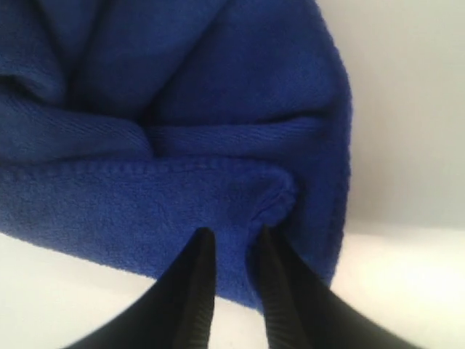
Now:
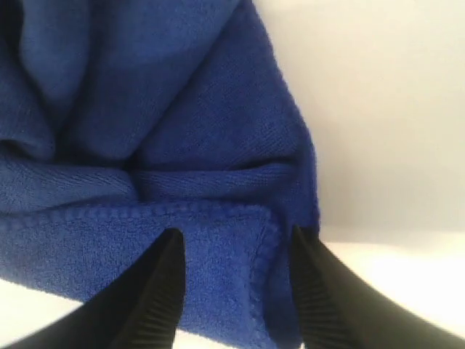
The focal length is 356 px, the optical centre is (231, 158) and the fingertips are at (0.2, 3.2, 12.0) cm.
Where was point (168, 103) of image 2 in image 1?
[189, 48]
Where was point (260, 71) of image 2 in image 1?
[294, 8]
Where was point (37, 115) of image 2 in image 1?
[46, 50]
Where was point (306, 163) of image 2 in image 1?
[341, 117]
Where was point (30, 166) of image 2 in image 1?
[38, 110]
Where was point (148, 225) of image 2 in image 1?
[165, 182]
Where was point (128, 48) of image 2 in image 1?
out of view
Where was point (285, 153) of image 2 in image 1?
[319, 105]
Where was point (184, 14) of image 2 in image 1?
out of view
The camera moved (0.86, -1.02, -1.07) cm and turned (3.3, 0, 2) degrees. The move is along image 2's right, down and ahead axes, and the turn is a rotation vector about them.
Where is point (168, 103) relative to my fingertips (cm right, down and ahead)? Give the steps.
Match in image 1: (189, 48)
Lens distortion: small
With the camera's turn undone = (189, 48) rotated by (-3.3, 0, -2) degrees = (186, 72)
Parallax in y = 72 - 103 = -31 px
Pixels from centre = 72 - 158 = -86 px
Depth = (focal length * move down - pixels from centre * move ahead) / parallax = (356 * (-1.02) - (-86) * (-1.07)) / (-31) = (-363.12 - 92.02) / (-31) = -455.14 / (-31) = 14.7 cm
Right of the camera = (x - centre x) * depth / focal length = (168 - 231) * 14.7 / 356 = -2.6 cm
Down from the camera = (y - centre y) * depth / focal length = (103 - 158) * 14.7 / 356 = -2.3 cm
Offset = (right, down, depth) - fingertips = (-2.6, -2.3, 14.7) - (0.2, 3.2, 12.0) = (-2.8, -5.5, 2.7) cm
Between the fingers? no
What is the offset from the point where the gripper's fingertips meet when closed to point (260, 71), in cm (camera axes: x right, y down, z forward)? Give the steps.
Match in image 1: (294, 8)
Lens distortion: small
With the camera's turn undone = (294, 8) rotated by (-3.3, 0, -2) degrees = (288, 30)
Parallax in y = 30 - 71 = -41 px
Pixels from centre = 30 - 158 = -128 px
Depth = (focal length * move down - pixels from centre * move ahead) / parallax = (356 * (-1.02) - (-128) * (-1.07)) / (-41) = (-363.12 - 136.96) / (-41) = -500.08 / (-41) = 12.2 cm
Right of the camera = (x - centre x) * depth / focal length = (260 - 231) * 12.2 / 356 = 1.0 cm
Down from the camera = (y - centre y) * depth / focal length = (71 - 158) * 12.2 / 356 = -3.0 cm
Offset = (right, down, depth) - fingertips = (1.0, -3.0, 12.2) - (0.2, 3.2, 12.0) = (0.8, -6.2, 0.2) cm
Between the fingers? no
